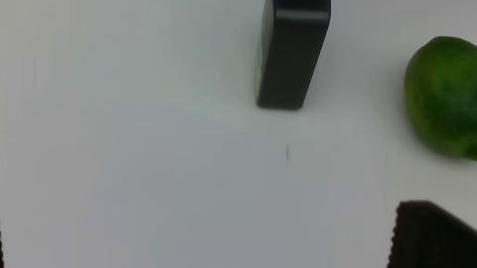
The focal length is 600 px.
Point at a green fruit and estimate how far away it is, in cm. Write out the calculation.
Location: (450, 96)
Opposite edges: (447, 37), (447, 156)
Span in the image = 156 - 37 = 119 px
Actual span ≈ 8.0 cm
Distance = focal length · actual span / span in the image = 600 · 8.0 / 119 = 40.3 cm
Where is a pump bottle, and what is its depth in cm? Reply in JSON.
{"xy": [293, 34], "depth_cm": 35.8}
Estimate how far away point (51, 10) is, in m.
0.483
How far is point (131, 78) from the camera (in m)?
0.447
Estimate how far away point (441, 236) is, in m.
0.101
